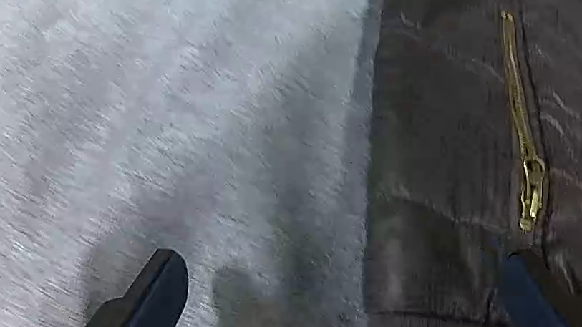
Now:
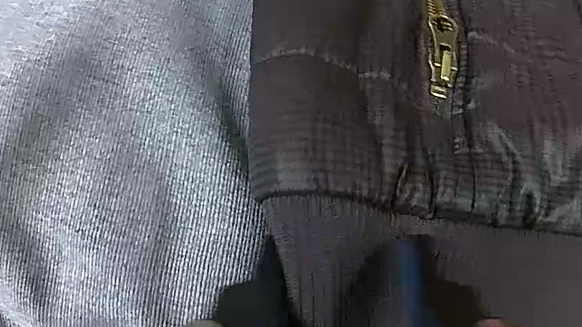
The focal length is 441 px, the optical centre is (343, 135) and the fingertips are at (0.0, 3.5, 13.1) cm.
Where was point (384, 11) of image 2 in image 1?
[481, 149]
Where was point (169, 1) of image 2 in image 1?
[290, 144]
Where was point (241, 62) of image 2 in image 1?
[354, 211]
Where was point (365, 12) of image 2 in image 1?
[465, 154]
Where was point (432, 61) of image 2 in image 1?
[523, 199]
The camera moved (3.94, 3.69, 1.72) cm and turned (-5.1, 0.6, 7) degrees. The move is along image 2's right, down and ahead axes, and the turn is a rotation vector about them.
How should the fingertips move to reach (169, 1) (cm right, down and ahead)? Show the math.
Same point in image 1: (290, 144)
Lens distortion: too large to triangulate
Estimated depth ≈ 13.8 cm
Right of the camera ≈ -6.0 cm
Down from the camera ≈ -4.6 cm
Offset = (right, down, depth) - fingertips = (-6.0, -4.6, 13.8) - (0.0, 3.5, 13.1) = (-6.0, -8.1, 0.7) cm
Between the fingers? no
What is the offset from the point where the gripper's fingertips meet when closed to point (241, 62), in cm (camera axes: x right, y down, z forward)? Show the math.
Same point in image 1: (354, 211)
Lens distortion: small
With the camera's turn undone = (354, 211) rotated by (5.1, -0.6, -7) degrees = (356, 170)
Parallax in x = 356 - 241 = 115 px
Pixels from centre = 356 - 343 = 13 px
Depth = (focal length × move right - pixels from centre × move ahead) / parallax = (441 × 3.94 - 13 × 1.72) / 115 = (1737.54 - 22.36) / 115 = 1715.18 / 115 = 14.9 cm
Right of the camera = (x - centre x) × depth / focal length = (241 - 343) × 14.9 / 441 = -3.4 cm
Down from the camera = (y - centre y) × depth / focal length = (62 - 135) × 14.9 / 441 = -2.5 cm
Offset = (right, down, depth) - fingertips = (-3.4, -2.5, 14.9) - (0.0, 3.5, 13.1) = (-3.4, -6.0, 1.8) cm
Between the fingers? no
